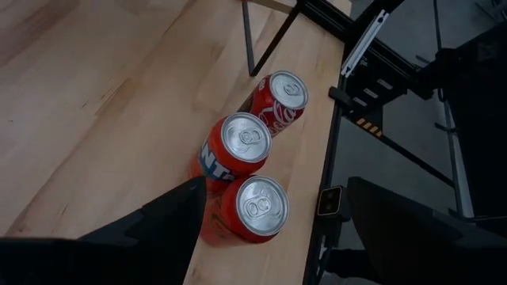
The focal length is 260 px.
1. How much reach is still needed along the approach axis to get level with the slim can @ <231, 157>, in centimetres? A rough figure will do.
13cm
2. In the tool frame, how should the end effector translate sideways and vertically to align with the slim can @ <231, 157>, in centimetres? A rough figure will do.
3cm to the left / 4cm down
